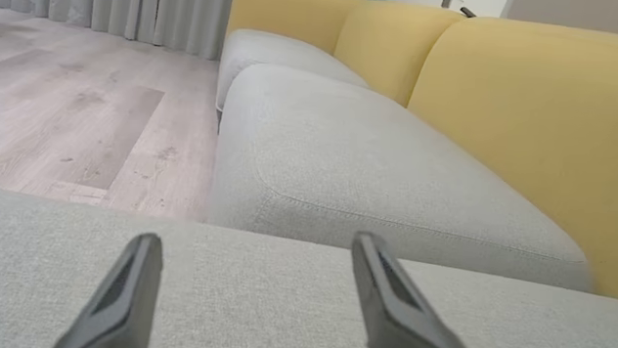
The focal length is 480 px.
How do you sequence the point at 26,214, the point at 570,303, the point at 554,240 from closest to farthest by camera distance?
1. the point at 26,214
2. the point at 570,303
3. the point at 554,240

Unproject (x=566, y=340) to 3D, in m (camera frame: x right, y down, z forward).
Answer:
(0.201, 0.131, 0.385)

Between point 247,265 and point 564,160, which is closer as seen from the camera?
point 247,265

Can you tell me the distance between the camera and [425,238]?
67.3 centimetres

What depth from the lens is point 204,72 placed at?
296.2 cm

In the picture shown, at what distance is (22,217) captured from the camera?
336mm

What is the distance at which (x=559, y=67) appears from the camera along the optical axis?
104.5 cm

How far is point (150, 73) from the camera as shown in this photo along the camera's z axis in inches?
100.76

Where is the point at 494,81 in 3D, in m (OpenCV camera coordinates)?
(0.451, -0.225, 1.250)

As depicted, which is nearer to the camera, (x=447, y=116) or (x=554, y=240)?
(x=554, y=240)

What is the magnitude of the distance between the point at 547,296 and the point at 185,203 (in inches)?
37.57

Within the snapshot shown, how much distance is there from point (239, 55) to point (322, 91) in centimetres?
78.4

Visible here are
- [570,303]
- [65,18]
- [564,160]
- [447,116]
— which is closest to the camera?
[570,303]

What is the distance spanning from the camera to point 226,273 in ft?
1.103

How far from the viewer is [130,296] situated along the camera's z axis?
7.9cm

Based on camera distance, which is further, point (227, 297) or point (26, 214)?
point (26, 214)

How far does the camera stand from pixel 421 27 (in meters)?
1.747

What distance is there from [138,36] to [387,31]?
2127mm

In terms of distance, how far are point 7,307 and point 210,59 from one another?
136.72 inches

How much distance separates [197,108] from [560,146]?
62.56 inches

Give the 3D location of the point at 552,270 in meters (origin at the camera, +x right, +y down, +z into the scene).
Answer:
(0.354, 0.142, 0.727)

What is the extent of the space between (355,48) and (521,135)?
1.430 metres

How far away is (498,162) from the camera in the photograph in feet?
3.704
